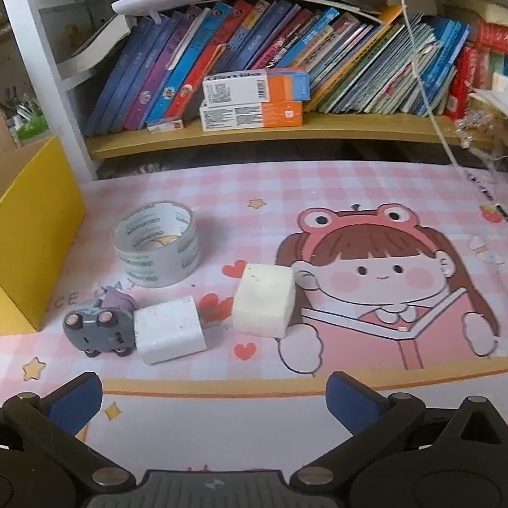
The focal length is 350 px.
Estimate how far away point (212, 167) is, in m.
0.47
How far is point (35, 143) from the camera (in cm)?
37.2
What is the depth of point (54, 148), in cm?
36.5
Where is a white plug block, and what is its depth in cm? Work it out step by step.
Position in the image: (266, 292)
Edges: (260, 336), (268, 265)
Apparent span = sqrt((268 - 260)**2 + (336 - 265)**2) = 71 px
True span ~ 5.8 cm
Depth = focal length * true span / apparent span = 350 * 5.8 / 71 = 28.6 cm
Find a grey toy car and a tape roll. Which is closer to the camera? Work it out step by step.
Grey toy car: pixel (98, 326), depth ~ 25.6 cm
Tape roll: pixel (157, 250), depth ~ 29.8 cm
Comparison: 25.6 < 29.8
Closer to the camera: grey toy car
